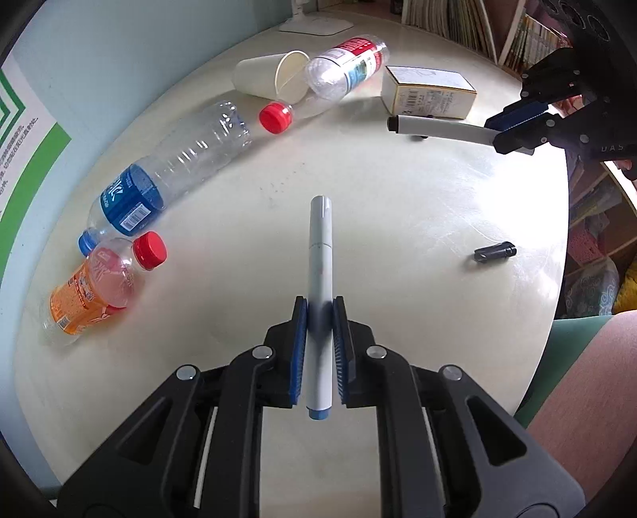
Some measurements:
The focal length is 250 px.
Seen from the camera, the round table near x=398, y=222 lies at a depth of 206 millimetres.
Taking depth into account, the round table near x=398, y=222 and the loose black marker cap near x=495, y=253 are 98 millimetres apart.
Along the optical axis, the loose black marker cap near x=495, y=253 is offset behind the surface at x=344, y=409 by 26 millimetres.
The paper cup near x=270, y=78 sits 229 millimetres from the camera.
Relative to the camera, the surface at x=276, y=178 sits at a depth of 230 millimetres.
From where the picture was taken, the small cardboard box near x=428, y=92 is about 216 millimetres away.
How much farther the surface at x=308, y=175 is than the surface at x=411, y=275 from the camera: 39 millimetres.
